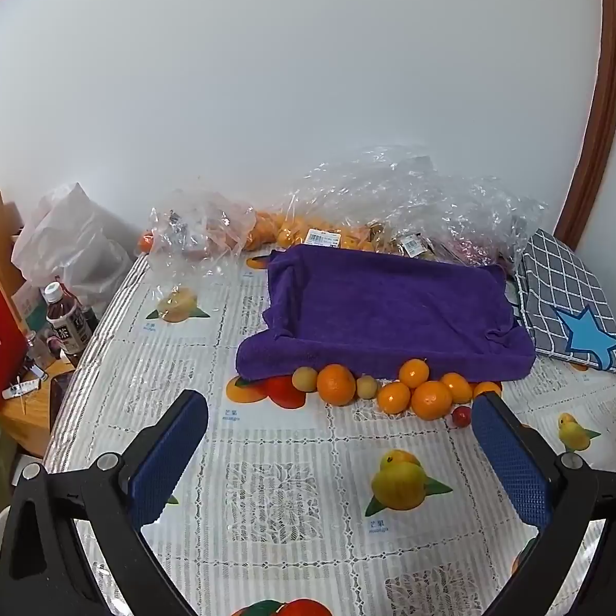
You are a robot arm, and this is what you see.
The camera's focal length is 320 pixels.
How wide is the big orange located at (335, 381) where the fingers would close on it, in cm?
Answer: ~3.9cm
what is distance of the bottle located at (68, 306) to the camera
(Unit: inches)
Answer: ~14.1in
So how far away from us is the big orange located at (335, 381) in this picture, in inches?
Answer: ~12.1in
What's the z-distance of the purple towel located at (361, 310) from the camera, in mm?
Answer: ~436mm
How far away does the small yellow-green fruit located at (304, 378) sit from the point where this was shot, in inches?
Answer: ~12.6in
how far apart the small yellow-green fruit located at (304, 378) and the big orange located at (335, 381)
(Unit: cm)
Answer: ~3.5cm
